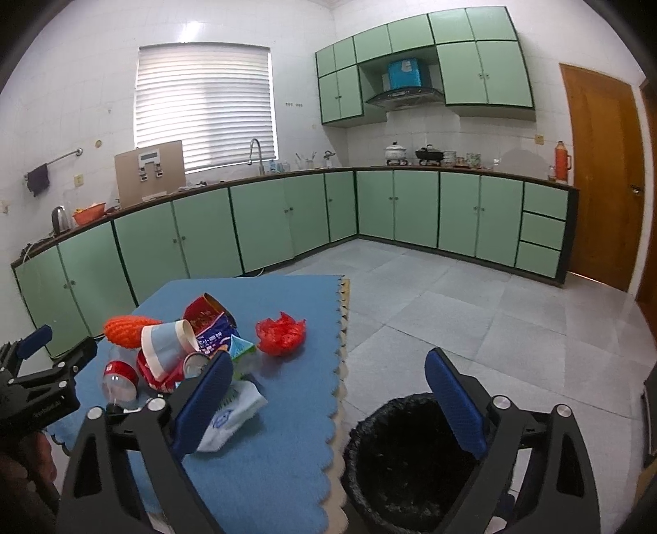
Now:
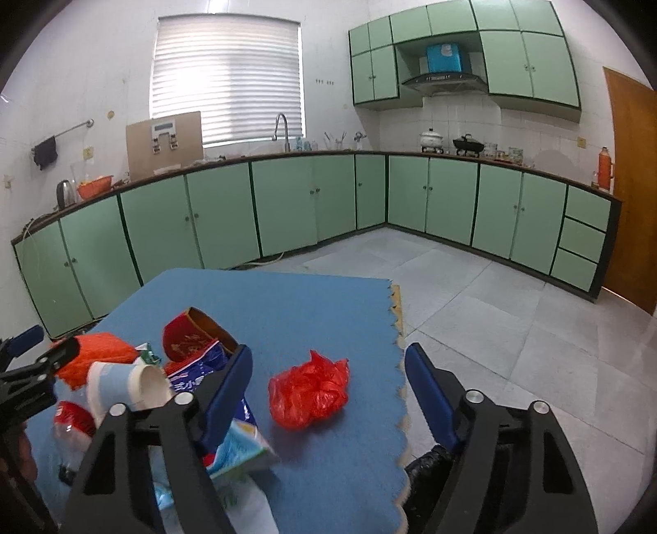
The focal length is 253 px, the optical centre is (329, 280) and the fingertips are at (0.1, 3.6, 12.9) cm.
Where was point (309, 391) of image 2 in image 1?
[279, 331]
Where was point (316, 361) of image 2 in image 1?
[284, 318]
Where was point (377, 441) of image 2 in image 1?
[323, 361]
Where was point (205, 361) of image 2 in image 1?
[214, 326]
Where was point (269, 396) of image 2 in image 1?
[256, 332]
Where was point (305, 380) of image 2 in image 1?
[277, 326]
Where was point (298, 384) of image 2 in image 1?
[273, 326]
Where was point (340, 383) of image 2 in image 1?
[299, 330]
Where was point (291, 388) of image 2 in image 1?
[268, 327]
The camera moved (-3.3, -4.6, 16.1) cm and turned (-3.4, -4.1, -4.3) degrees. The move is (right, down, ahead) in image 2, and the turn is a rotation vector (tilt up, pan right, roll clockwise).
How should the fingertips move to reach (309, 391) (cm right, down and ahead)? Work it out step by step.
Match in image 1: (279, 331)
Lens distortion: too large to triangulate
Estimated depth: about 19.3 cm
Right of the camera: about -1.6 cm
Down from the camera: about 9.1 cm
From the fingertips = (right, down, depth) - fingertips = (-1.6, 9.1, 19.3) - (0.1, 3.6, 12.9) = (-1.7, 5.5, 6.4) cm
Between the fingers? no
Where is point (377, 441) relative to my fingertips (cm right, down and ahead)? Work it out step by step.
Match in image 1: (323, 361)
Lens distortion: too large to triangulate
Estimated depth: about 18.0 cm
Right of the camera: about 4.1 cm
Down from the camera: about 13.7 cm
From the fingertips = (right, down, depth) - fingertips = (4.1, 13.7, 18.0) - (0.1, 3.6, 12.9) = (4.0, 10.1, 5.1) cm
Between the fingers? no
